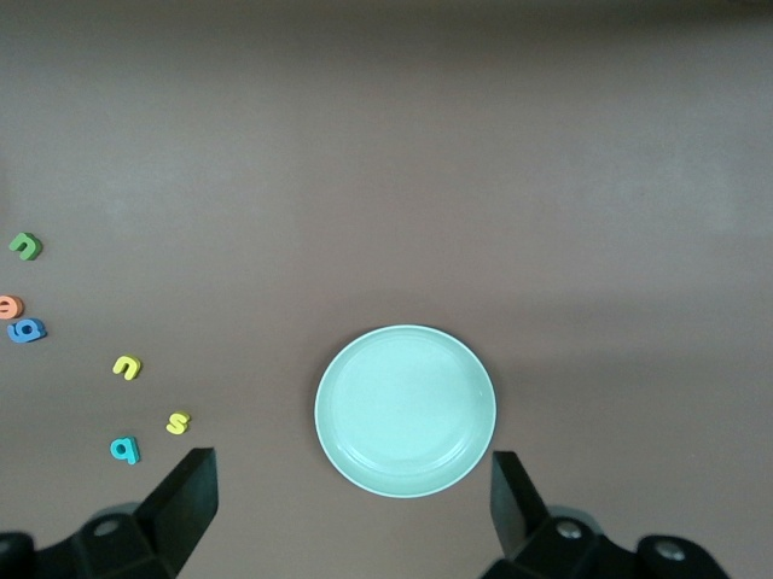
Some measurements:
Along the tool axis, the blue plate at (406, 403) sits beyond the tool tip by 358mm.
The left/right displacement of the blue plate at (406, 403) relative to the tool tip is 34mm to the right.
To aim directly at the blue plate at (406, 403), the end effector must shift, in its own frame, down.
